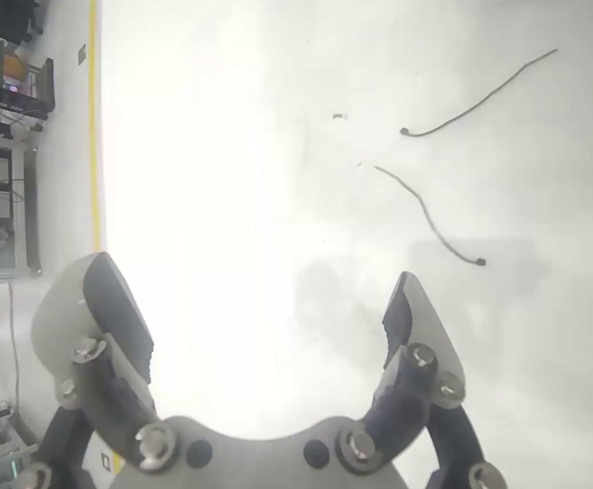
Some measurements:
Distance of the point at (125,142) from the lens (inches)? Estimated at 15.2 inches.
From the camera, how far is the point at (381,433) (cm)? Maybe 6.6 centimeters.
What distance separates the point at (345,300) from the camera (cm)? It's roughly 23.0 centimeters from the lens.
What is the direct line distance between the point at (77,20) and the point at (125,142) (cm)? Around 252.0 centimeters, point to point.
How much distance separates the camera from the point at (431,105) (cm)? Looks like 20.3 centimeters.
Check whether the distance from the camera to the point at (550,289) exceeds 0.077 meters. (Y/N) Y.
